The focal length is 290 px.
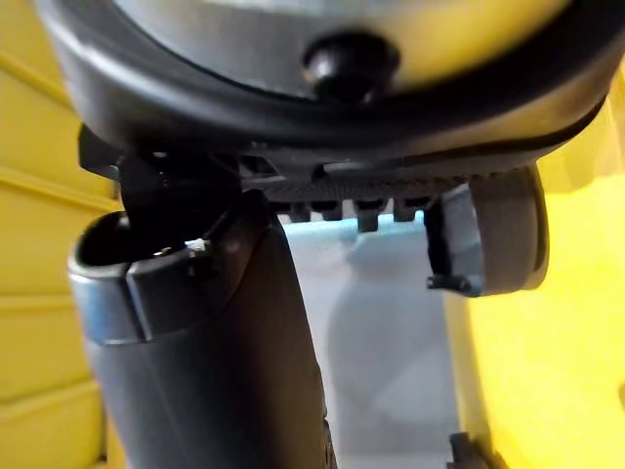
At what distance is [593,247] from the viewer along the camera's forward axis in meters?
0.121

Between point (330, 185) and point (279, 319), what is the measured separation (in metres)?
0.040

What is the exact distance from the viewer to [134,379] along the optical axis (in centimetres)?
6.6

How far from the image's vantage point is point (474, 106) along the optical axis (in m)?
0.052

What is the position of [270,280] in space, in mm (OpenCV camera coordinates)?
(-13, 11, 79)

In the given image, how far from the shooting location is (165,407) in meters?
0.066

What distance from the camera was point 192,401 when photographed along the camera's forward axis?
65mm

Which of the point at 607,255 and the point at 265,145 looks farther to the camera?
the point at 607,255

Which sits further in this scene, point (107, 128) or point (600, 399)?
point (600, 399)

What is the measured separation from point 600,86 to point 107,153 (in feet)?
0.340

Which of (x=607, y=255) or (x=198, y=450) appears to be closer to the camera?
(x=198, y=450)

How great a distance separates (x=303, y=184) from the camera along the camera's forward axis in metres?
0.079

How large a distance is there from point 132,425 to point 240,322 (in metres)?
0.035

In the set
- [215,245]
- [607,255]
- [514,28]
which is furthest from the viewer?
[607,255]

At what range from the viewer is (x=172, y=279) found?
0.062m

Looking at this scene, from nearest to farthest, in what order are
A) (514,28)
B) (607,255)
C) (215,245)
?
(514,28)
(215,245)
(607,255)

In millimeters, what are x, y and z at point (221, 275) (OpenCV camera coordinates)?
(-22, 8, 66)

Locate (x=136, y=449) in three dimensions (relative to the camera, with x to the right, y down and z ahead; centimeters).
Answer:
(-4.3, 5.0, 6.9)

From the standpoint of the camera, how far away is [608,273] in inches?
4.50

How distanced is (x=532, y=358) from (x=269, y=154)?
201 millimetres

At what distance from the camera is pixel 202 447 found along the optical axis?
0.067m

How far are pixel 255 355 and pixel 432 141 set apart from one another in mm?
62

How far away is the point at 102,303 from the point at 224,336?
26mm
